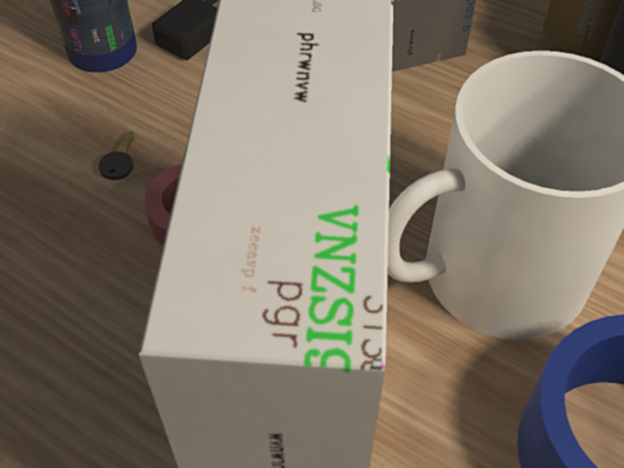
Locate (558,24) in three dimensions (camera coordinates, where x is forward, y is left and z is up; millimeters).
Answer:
(535, -162, 138)

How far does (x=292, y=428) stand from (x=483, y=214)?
170mm

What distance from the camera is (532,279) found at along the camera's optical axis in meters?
0.372

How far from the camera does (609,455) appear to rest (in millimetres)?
379

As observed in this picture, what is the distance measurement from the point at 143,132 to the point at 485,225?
0.787 ft

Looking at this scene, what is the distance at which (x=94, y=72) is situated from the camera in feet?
1.762

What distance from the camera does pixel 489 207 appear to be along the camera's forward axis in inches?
13.73

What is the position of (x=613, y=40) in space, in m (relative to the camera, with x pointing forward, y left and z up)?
(0.472, -0.176, 0.113)

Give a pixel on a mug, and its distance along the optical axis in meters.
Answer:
(508, 224), 0.349 meters

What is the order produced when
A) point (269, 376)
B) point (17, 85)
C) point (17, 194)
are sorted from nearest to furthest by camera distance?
point (269, 376), point (17, 194), point (17, 85)

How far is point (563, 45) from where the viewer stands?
540 millimetres

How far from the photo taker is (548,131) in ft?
1.354

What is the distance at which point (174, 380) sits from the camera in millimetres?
200

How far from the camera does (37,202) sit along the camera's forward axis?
471mm

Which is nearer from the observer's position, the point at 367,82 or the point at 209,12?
the point at 367,82

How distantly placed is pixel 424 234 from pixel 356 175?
24.0 centimetres

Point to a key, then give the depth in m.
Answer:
(118, 161), 0.485 m

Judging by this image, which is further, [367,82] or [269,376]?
[367,82]

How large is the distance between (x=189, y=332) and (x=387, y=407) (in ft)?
0.722
